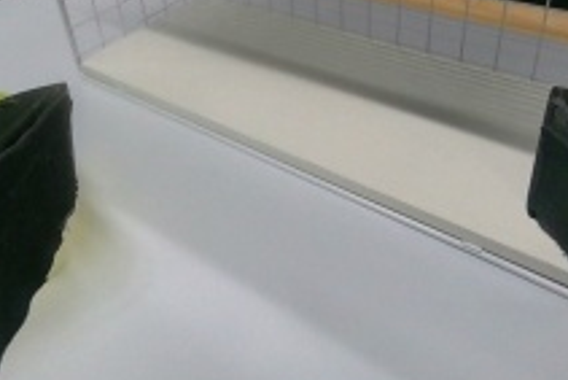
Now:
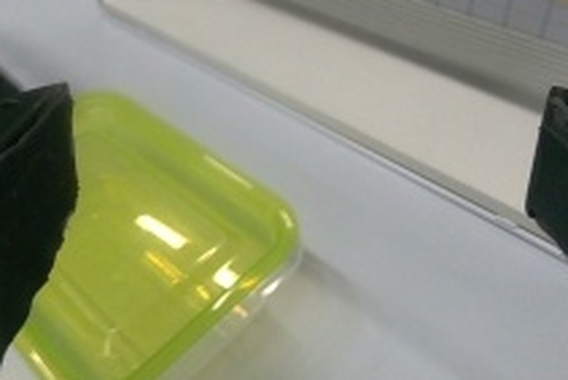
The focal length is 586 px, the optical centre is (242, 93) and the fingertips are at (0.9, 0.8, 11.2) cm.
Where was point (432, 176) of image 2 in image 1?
[402, 209]
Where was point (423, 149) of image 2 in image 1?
[392, 184]
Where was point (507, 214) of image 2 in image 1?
[476, 241]
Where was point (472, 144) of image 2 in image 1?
[438, 175]
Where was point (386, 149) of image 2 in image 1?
[354, 186]
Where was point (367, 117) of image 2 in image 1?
[337, 156]
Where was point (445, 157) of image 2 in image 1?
[413, 190]
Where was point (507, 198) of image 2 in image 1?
[474, 225]
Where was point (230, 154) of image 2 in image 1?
[208, 203]
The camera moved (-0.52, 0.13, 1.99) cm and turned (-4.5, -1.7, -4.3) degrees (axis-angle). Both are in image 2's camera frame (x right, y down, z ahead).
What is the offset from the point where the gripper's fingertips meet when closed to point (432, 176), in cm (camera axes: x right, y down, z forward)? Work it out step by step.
In image 1: (402, 209)
Lens distortion: small
Corrected for the turn = (402, 209) rotated by (4.5, 1.7, 4.3) degrees = (411, 175)
Parallax in x = 411 - 432 = -21 px
Pixels from centre = 411 - 242 = 169 px
Depth = (focal length · move right - pixels from centre · move ahead) / parallax = (586 · (-0.52) - 169 · 1.99) / (-21) = (-304.72 - 336.31) / (-21) = -641.03 / (-21) = 30.5 cm
Right of the camera = (x - centre x) · depth / focal length = (432 - 242) · 30.5 / 586 = 9.9 cm
Down from the camera = (y - centre y) · depth / focal length = (176 - 93) · 30.5 / 586 = 4.3 cm
From the fingertips = (right, down, depth) - fingertips = (9.9, 4.3, 30.5) - (0.9, 0.8, 11.2) = (9.0, 3.5, 19.3) cm
Would the fingertips close on that exact spot? no
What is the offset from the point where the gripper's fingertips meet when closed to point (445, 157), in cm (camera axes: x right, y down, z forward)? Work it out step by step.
In image 1: (413, 190)
Lens distortion: small
Corrected for the turn = (413, 190) rotated by (4.5, 1.7, 4.3) degrees = (424, 157)
Parallax in x = 424 - 445 = -21 px
Pixels from centre = 424 - 242 = 182 px
Depth = (focal length · move right - pixels from centre · move ahead) / parallax = (586 · (-0.52) - 182 · 1.99) / (-21) = (-304.72 - 362.18) / (-21) = -666.9 / (-21) = 31.8 cm
Right of the camera = (x - centre x) · depth / focal length = (445 - 242) · 31.8 / 586 = 11.0 cm
Down from the camera = (y - centre y) · depth / focal length = (157 - 93) · 31.8 / 586 = 3.5 cm
From the fingertips = (right, down, depth) - fingertips = (11.0, 3.5, 31.8) - (0.9, 0.8, 11.2) = (10.1, 2.7, 20.6) cm
Would the fingertips close on that exact spot? no
